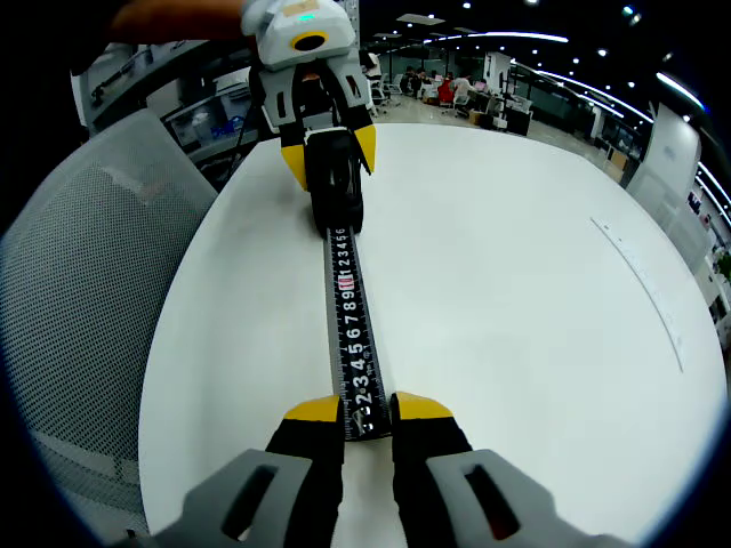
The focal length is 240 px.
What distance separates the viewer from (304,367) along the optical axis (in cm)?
13.8

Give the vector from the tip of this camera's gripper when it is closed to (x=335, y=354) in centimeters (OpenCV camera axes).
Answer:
(-2.5, -1.7, 1.7)

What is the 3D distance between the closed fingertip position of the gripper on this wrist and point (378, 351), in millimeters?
27

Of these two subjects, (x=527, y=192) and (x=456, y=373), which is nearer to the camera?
(x=456, y=373)

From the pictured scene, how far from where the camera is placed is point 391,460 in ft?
0.331

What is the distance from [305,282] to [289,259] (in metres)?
0.032

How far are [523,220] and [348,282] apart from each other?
0.221 meters

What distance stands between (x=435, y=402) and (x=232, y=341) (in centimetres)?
13.8

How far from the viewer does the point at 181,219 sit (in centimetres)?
24.1

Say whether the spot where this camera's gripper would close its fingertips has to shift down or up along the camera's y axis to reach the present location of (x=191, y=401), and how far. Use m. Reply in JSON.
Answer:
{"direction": "down", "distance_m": 0.020}

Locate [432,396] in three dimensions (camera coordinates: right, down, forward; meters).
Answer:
(0.036, 0.066, 0.124)

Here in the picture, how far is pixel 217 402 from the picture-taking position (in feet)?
0.388

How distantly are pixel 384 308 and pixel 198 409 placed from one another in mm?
149

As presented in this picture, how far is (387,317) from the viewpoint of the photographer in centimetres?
16.0

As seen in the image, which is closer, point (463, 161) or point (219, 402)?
point (219, 402)

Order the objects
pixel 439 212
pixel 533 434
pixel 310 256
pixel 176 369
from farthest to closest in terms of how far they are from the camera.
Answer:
pixel 439 212, pixel 310 256, pixel 176 369, pixel 533 434

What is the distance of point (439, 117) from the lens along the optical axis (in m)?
3.454

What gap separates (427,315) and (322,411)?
100mm

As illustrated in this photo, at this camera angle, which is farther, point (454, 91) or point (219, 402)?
point (454, 91)

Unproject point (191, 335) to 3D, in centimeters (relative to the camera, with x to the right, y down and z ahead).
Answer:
(-14.0, 4.2, 15.0)

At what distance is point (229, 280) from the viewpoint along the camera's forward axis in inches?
7.32

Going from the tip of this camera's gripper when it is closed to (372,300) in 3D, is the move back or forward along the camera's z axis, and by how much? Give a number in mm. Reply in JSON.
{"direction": "forward", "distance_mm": 44}

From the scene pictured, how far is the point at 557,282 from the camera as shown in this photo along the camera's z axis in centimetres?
17.5

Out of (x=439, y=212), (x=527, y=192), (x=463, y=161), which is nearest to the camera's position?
(x=439, y=212)

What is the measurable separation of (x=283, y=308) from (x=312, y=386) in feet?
0.205

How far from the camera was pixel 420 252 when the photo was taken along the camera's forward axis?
200 millimetres

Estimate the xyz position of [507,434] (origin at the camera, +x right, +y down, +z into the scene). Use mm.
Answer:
(82, 90, 103)
